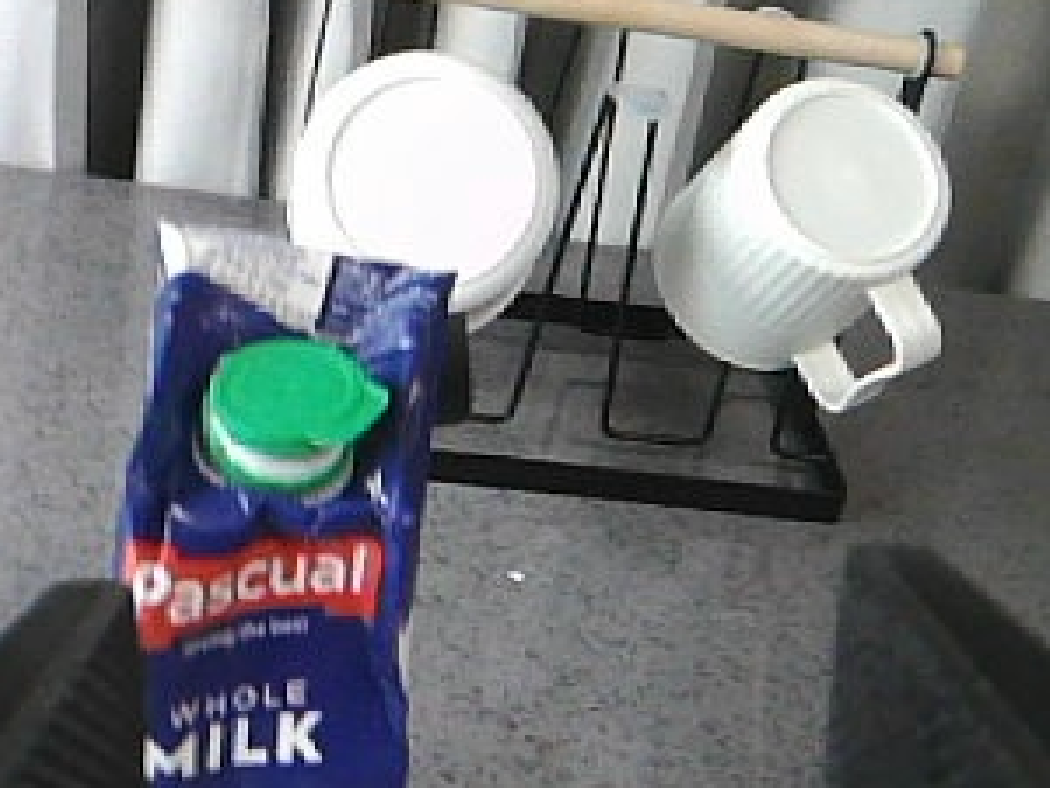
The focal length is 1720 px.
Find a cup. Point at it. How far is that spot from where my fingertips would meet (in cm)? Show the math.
Where the fingertips would meet: pixel (518, 738), depth ~ 11.6 cm
Cup: pixel (799, 232), depth ~ 57.6 cm
Forward = object depth - fingertip depth = 57.6 - 11.6 = 46.0 cm
Right of the fingertips ~ 9.2 cm
Down from the fingertips ~ -3.8 cm
Total distance = sqrt(forward**2 + right**2 + down**2) = sqrt(46.0**2 + 9.2**2 + (-3.8)**2) = 47.1 cm
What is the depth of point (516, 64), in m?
0.725
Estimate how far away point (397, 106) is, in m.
0.558
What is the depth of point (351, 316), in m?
0.362
